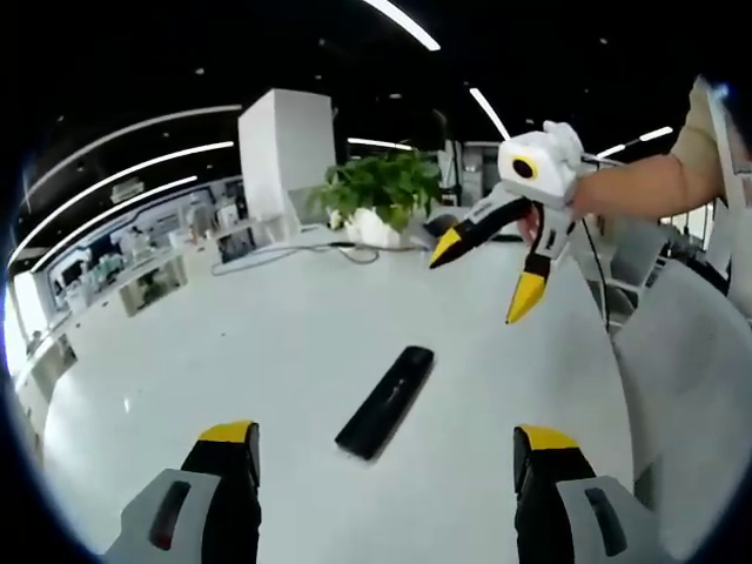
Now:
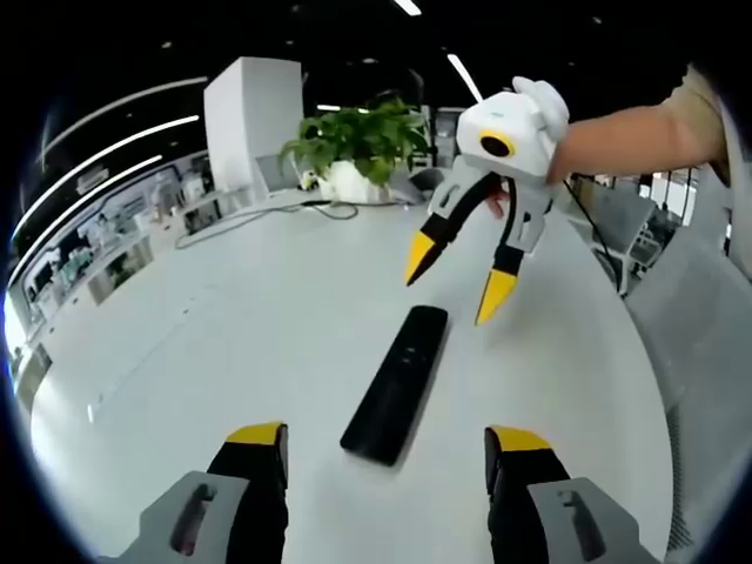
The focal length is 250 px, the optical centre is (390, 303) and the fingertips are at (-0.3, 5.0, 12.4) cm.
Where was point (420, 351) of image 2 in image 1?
[406, 381]
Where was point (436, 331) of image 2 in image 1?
[423, 367]
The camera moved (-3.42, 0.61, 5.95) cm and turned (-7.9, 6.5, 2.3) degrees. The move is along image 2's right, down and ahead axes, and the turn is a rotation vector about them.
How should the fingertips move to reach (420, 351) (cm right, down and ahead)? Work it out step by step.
Same point in image 1: (406, 381)
Lens distortion: small
Corrected for the turn = (406, 381) rotated by (7.9, -6.5, -2.3) degrees = (380, 344)
Parallax in x = 380 - 420 = -40 px
Pixels from centre = 380 - 390 = -10 px
Depth = (focal length * move right - pixels from centre * move ahead) / parallax = (250 * (-3.42) - (-10) * 5.95) / (-40) = (-855 - (-59.5)) / (-40) = -795.5 / (-40) = 19.9 cm
Right of the camera = (x - centre x) * depth / focal length = (420 - 390) * 19.9 / 250 = 2.4 cm
Down from the camera = (y - centre y) * depth / focal length = (351 - 303) * 19.9 / 250 = 3.8 cm
From the fingertips = (right, down, depth) - fingertips = (2.4, 3.8, 19.9) - (-0.3, 5.0, 12.4) = (2.7, -1.2, 7.5) cm
If I closed now, would that point be between the fingertips? no
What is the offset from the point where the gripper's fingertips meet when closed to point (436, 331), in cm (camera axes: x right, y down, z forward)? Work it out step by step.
Same point in image 1: (423, 367)
Lens distortion: small
Corrected for the turn = (423, 367) rotated by (7.9, -6.5, -2.3) degrees = (396, 330)
Parallax in x = 396 - 436 = -40 px
Pixels from centre = 396 - 390 = 6 px
Depth = (focal length * move right - pixels from centre * move ahead) / parallax = (250 * (-3.42) - 6 * 5.95) / (-40) = (-855 - 35.7) / (-40) = -890.7 / (-40) = 22.3 cm
Right of the camera = (x - centre x) * depth / focal length = (436 - 390) * 22.3 / 250 = 4.1 cm
Down from the camera = (y - centre y) * depth / focal length = (331 - 303) * 22.3 / 250 = 2.5 cm
From the fingertips = (right, down, depth) - fingertips = (4.1, 2.5, 22.3) - (-0.3, 5.0, 12.4) = (4.4, -2.5, 9.9) cm
If I closed now, would that point be between the fingertips? no
